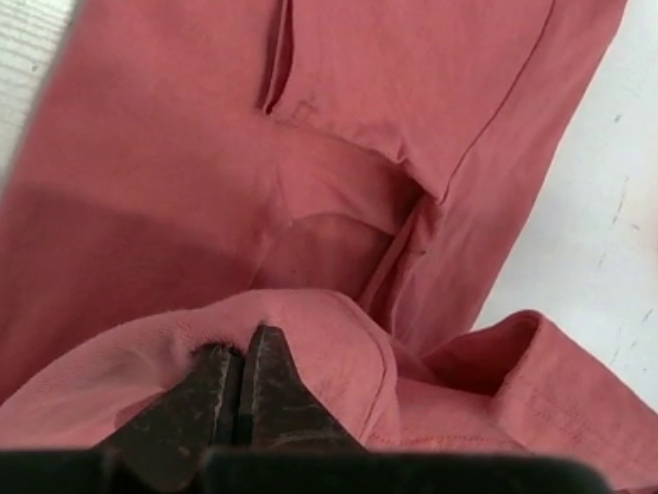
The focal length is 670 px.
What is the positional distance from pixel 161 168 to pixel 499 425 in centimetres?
16.1

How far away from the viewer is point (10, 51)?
211 mm

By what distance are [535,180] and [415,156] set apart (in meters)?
0.107

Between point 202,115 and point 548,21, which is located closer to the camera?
point 202,115

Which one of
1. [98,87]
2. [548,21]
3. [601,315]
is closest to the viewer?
[98,87]

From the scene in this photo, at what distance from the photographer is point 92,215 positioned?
0.787 ft

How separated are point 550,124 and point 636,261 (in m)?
0.190

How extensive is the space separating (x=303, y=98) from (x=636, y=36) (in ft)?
0.832

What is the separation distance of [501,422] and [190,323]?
14.8 centimetres

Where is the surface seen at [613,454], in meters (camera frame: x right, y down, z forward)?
(0.110, 0.080, 0.263)

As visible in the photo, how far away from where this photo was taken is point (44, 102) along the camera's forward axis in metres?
0.220

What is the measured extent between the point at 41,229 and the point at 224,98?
0.084 m

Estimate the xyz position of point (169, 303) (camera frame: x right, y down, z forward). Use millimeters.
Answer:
(-66, 24, 272)

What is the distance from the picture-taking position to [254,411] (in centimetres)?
9.3

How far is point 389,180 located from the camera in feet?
1.035

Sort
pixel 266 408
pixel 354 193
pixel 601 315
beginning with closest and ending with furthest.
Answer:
pixel 266 408 → pixel 354 193 → pixel 601 315

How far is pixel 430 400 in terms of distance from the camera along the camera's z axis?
23.6 centimetres

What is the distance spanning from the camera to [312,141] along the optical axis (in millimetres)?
285

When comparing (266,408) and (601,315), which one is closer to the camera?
(266,408)

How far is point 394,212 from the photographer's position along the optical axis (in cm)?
32.3

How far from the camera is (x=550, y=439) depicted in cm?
25.8

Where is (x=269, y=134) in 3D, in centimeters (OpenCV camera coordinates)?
(-2.5, -4.6, 27.2)

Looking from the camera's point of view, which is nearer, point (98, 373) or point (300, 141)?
point (98, 373)
